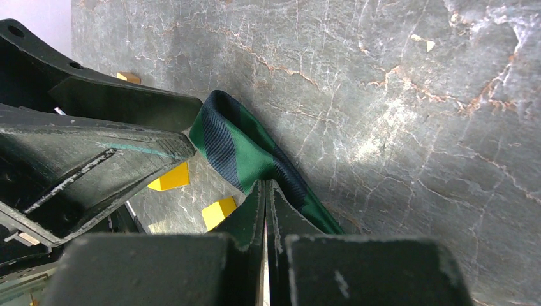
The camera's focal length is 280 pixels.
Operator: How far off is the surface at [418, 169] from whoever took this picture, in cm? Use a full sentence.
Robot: Along the camera's viewing axis, the surface at [418, 169] is 10.5 cm out.
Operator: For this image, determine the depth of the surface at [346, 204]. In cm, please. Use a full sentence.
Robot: Measured from the camera, the surface at [346, 204] is 12.9 cm away.
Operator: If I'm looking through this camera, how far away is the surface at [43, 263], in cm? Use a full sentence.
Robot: The surface at [43, 263] has a depth from the camera of 29.3 cm.
